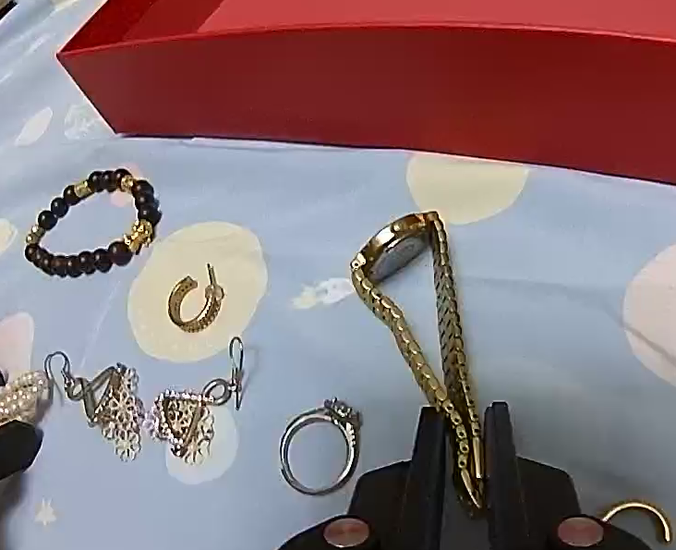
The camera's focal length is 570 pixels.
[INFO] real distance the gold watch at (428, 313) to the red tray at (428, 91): 5.9 cm
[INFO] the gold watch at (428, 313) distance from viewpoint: 14.2 cm
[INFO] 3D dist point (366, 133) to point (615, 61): 8.1 cm
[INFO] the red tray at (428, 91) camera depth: 14.6 cm
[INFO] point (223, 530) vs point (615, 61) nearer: point (615, 61)
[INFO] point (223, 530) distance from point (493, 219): 10.8 cm
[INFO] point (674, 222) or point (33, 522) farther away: point (33, 522)
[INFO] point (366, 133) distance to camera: 17.2 cm
